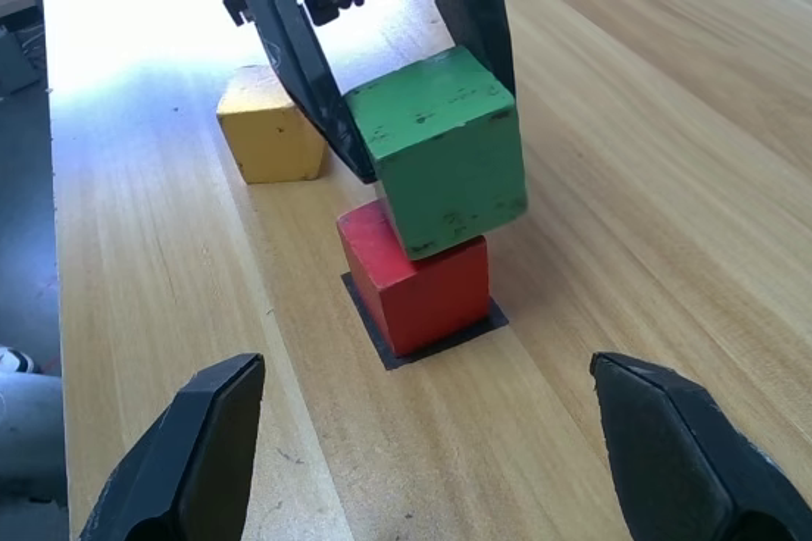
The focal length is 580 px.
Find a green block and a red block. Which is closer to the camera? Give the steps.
Green block: pixel (439, 121), depth: about 15.5 cm
Red block: pixel (419, 302), depth: about 19.5 cm
Compare the depths: 15.5 < 19.5
Closer to the camera: green block
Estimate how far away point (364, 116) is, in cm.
16.7
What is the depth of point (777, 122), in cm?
24.9
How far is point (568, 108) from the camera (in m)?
0.280
